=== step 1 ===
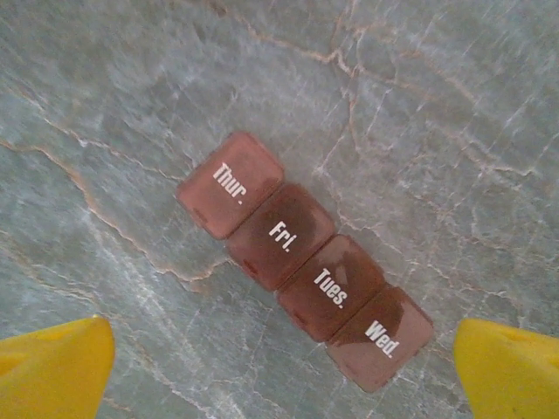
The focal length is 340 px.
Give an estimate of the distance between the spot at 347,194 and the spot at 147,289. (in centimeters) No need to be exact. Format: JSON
{"value_cm": 10}
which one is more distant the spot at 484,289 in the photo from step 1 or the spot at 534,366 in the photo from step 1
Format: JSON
{"value": "spot at 484,289 in the photo from step 1"}
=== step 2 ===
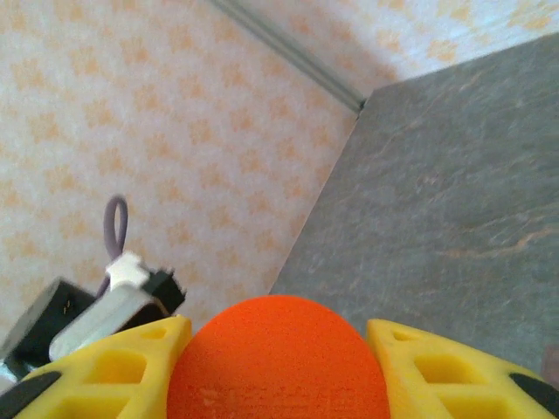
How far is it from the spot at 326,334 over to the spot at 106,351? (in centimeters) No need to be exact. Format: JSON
{"value_cm": 5}
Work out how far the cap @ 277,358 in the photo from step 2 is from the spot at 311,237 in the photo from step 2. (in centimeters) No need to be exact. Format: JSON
{"value_cm": 62}
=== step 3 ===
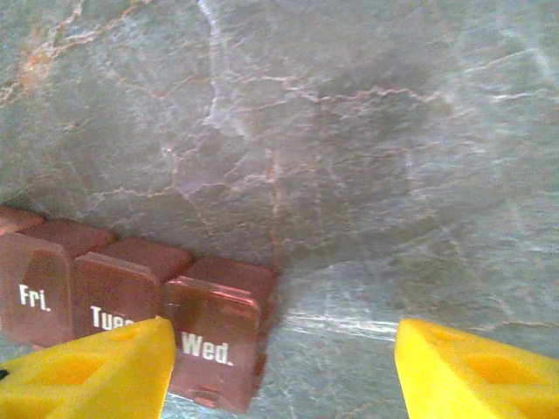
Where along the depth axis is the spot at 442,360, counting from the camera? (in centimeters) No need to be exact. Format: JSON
{"value_cm": 7}
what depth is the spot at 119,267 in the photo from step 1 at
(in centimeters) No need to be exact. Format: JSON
{"value_cm": 16}
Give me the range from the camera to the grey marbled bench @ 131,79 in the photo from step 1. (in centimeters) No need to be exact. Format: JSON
{"value_cm": 16}
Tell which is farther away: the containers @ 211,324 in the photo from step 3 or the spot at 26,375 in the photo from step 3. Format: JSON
{"value": "containers @ 211,324 in the photo from step 3"}
